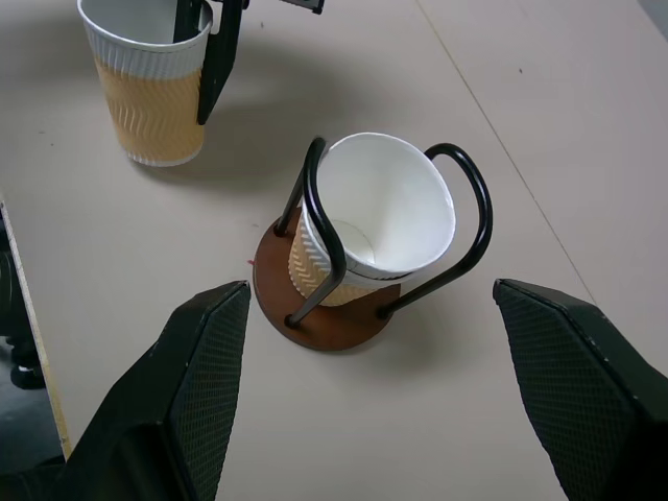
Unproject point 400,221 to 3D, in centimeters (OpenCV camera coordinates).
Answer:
(4.3, -1.8, 24.7)

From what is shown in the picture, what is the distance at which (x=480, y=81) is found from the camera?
42.4 cm

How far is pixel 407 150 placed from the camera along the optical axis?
22.0 cm

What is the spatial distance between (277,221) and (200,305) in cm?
21.4

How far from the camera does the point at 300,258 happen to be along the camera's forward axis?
0.235m

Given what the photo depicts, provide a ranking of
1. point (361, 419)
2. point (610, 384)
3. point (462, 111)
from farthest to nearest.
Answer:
point (462, 111) > point (361, 419) > point (610, 384)

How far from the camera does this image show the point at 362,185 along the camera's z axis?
245mm

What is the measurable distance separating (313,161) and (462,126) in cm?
26.5

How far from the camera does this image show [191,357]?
6.6 cm

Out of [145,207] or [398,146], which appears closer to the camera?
[398,146]

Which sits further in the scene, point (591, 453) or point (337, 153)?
point (337, 153)

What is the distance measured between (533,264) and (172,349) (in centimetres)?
35.2

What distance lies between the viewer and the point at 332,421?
0.851ft

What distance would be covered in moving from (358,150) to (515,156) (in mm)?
246

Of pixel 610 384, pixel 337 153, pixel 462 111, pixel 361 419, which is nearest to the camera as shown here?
pixel 610 384

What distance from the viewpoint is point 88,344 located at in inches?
9.24

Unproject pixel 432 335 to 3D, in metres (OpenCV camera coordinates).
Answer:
(0.075, 0.061, 0.300)

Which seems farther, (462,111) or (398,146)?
(462,111)

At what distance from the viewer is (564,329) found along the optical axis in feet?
0.244

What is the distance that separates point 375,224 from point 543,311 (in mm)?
186

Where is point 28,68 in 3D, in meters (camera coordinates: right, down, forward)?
(-0.207, -0.127, 0.281)

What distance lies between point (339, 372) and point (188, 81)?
0.198 meters

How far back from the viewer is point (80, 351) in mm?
232
